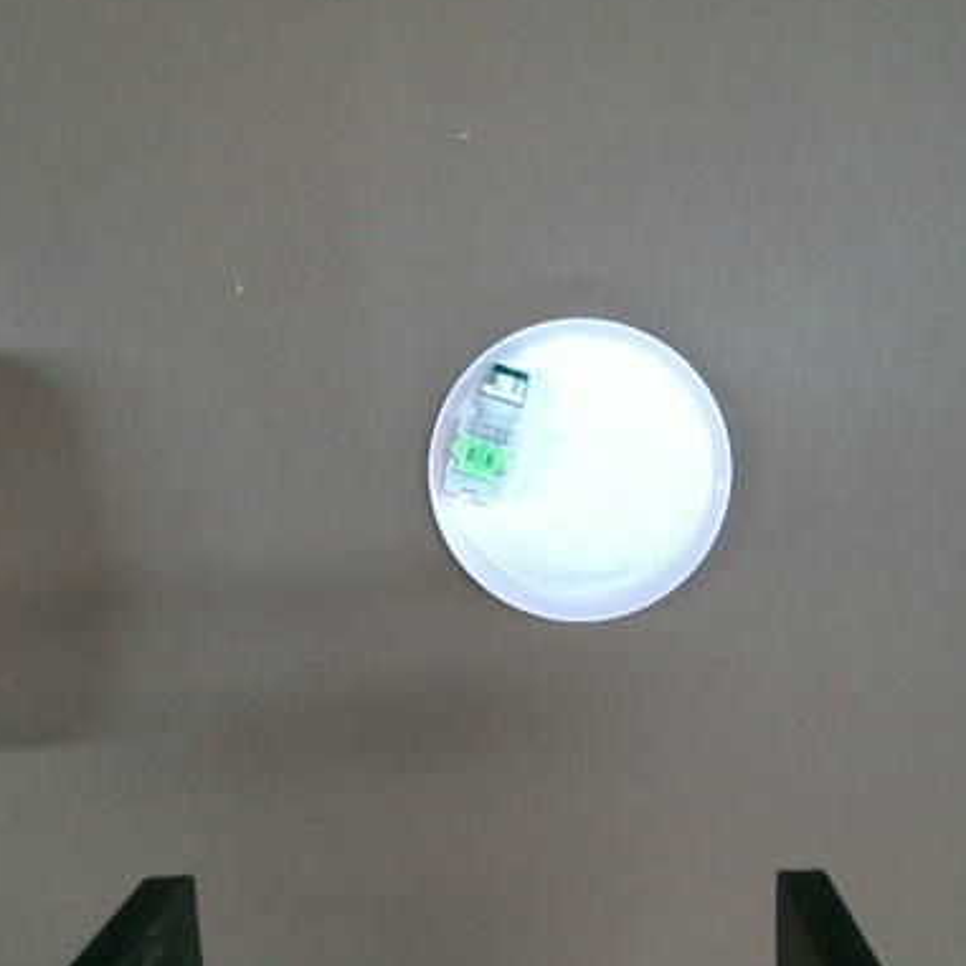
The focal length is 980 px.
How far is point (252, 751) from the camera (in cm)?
63.9
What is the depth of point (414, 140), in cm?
59.6
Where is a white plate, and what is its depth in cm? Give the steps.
Location: (607, 515)
Edges: (429, 470), (731, 470)
Size in the image = 731 - 429 = 302 px
True size ≈ 18.5 cm
Distance from the camera = focal length × true size / size in the image = 980 × 18.5 / 302 = 60.0 cm
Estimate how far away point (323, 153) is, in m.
0.599
